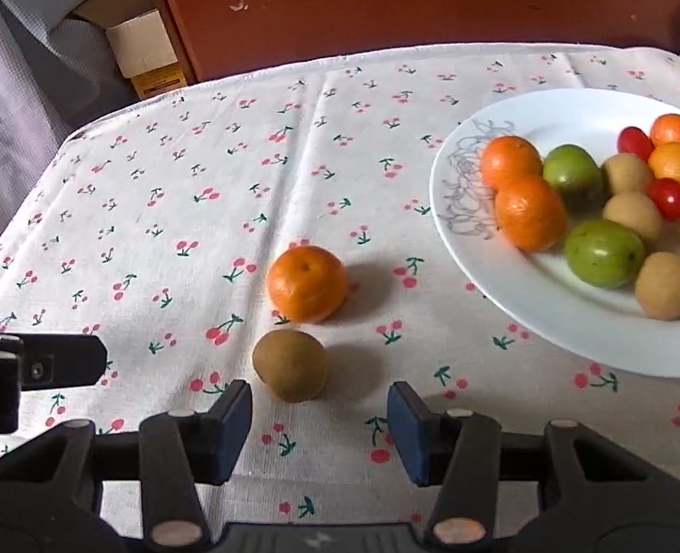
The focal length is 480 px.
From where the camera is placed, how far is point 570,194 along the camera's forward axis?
0.199m

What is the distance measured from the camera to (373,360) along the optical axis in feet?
0.610

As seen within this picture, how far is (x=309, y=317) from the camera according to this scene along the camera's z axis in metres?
0.194

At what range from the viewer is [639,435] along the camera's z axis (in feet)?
0.455

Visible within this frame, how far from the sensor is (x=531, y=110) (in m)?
0.261

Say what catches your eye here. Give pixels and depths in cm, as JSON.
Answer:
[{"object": "white plate", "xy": [615, 342], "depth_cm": 15.4}, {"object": "brown kiwi-like fruit", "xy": [290, 365], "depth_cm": 16.8}]

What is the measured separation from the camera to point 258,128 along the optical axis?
32.2 cm

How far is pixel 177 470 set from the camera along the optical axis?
0.071 m

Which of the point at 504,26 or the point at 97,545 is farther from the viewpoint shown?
the point at 504,26

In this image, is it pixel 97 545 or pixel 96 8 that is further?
pixel 96 8

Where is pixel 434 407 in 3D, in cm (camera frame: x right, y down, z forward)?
(3.4, 4.7, 16.7)

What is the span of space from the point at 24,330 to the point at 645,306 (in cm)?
31.0

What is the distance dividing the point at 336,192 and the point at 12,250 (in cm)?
24.0

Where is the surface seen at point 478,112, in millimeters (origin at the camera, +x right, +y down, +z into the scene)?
(89, -105, 287)

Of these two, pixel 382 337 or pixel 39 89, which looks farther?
pixel 39 89

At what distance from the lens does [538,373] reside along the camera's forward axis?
16.5 cm

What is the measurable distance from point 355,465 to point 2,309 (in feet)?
0.792

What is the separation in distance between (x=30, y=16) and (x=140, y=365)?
0.467 meters
